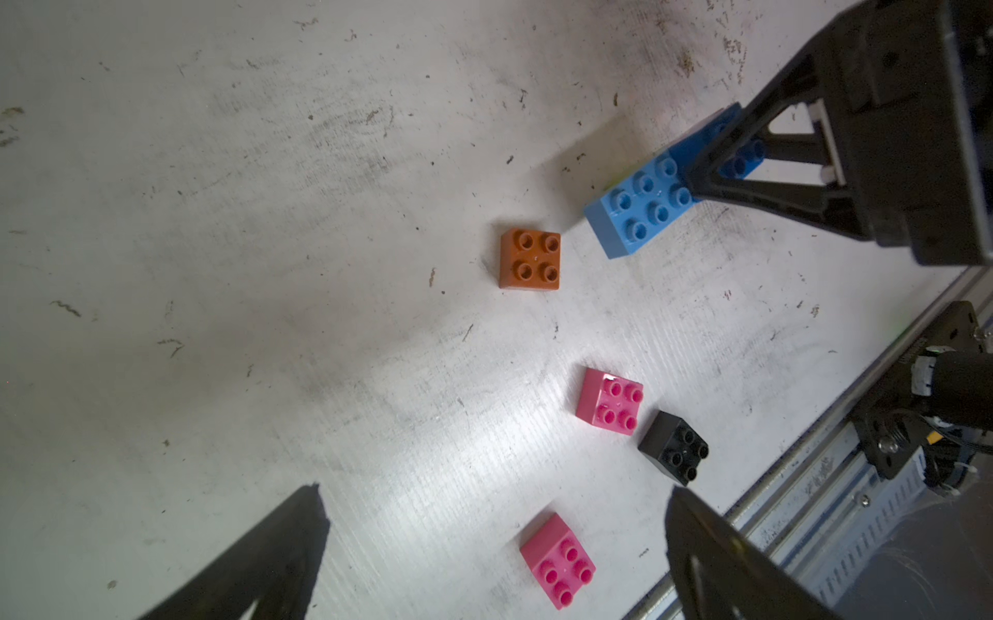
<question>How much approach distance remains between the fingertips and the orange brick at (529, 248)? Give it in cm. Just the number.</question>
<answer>12.5</answer>
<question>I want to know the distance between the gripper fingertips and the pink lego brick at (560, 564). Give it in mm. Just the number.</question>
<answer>145</answer>
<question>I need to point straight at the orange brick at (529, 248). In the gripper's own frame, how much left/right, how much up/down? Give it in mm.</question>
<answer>20 right; 29 up</answer>
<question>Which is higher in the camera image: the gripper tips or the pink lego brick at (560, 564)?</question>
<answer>the gripper tips</answer>
